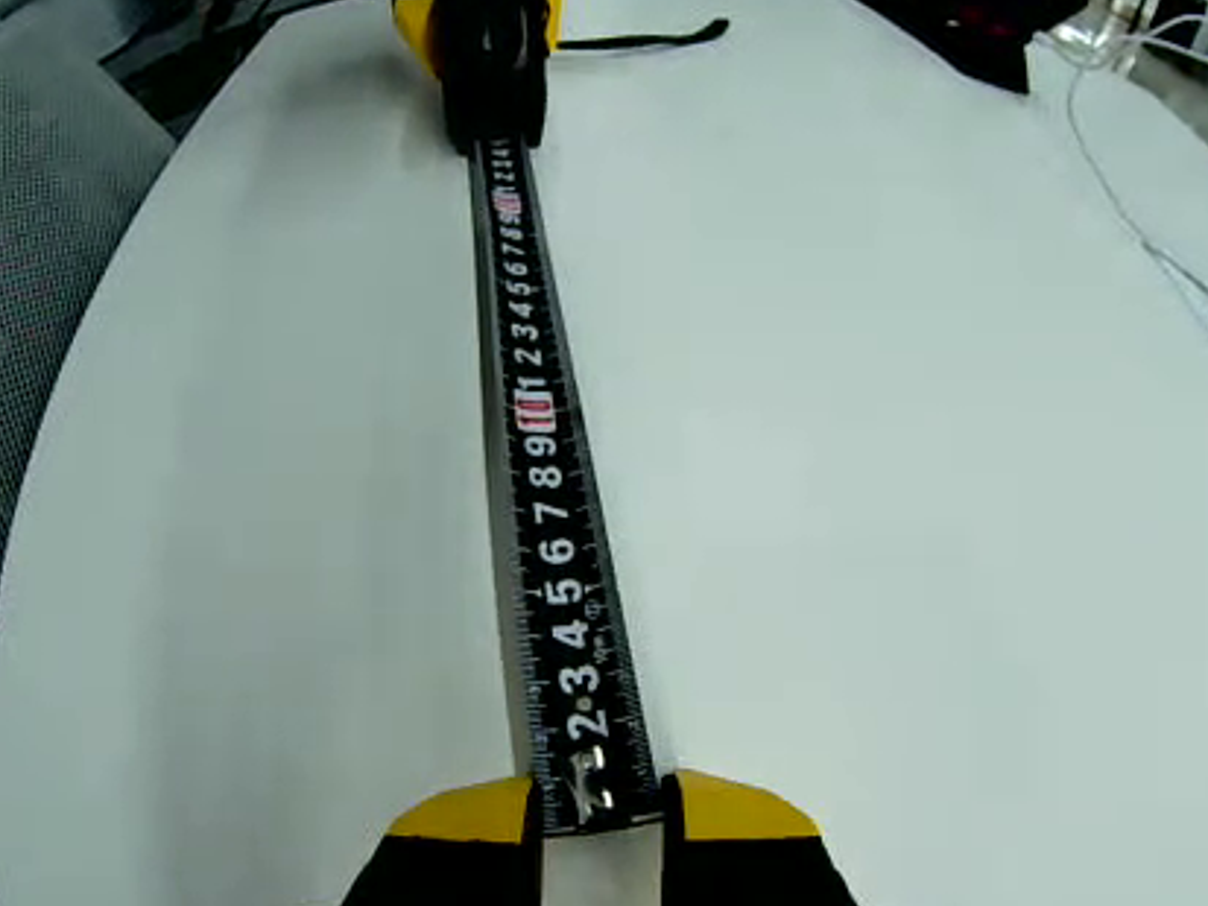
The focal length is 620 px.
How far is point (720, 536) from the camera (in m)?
0.159
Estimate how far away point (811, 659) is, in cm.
14.3
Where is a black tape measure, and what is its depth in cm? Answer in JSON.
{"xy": [592, 764], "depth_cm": 11.2}
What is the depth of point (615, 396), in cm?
17.9
